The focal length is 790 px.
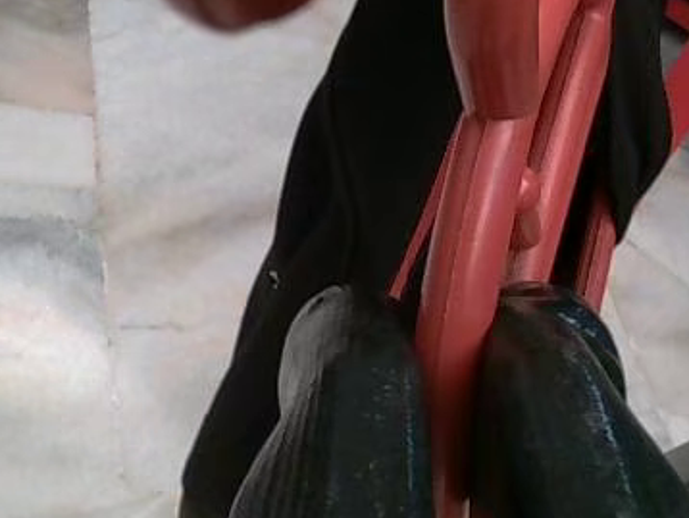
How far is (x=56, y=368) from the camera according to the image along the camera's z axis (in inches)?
32.70

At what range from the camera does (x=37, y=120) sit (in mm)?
980

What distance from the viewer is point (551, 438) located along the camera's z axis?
0.063 meters

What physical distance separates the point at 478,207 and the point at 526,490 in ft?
0.094

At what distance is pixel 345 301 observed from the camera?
7.9 cm

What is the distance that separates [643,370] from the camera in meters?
1.024

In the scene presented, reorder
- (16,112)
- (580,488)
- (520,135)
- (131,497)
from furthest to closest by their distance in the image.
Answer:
(16,112) → (131,497) → (520,135) → (580,488)

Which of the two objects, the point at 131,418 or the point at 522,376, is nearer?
the point at 522,376

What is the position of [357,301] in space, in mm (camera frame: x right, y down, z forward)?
(1, 4, 78)

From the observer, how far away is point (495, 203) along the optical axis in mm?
78

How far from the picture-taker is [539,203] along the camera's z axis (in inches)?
4.35

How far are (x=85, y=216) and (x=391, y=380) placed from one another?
36.07 inches

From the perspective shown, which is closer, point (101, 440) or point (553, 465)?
point (553, 465)

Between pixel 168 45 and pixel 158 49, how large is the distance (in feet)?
0.051

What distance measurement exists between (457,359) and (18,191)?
3.075ft

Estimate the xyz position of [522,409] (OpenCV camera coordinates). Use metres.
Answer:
(0.015, 0.013, 0.067)

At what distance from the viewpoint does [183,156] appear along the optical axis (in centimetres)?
100.3

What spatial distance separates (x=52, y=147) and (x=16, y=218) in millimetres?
108

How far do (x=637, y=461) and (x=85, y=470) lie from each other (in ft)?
2.620

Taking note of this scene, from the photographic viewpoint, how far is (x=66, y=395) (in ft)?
2.684

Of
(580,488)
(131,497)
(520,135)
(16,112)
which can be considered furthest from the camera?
(16,112)

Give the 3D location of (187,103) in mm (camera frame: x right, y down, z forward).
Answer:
(-206, -205, 1049)

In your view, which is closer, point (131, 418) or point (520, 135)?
point (520, 135)
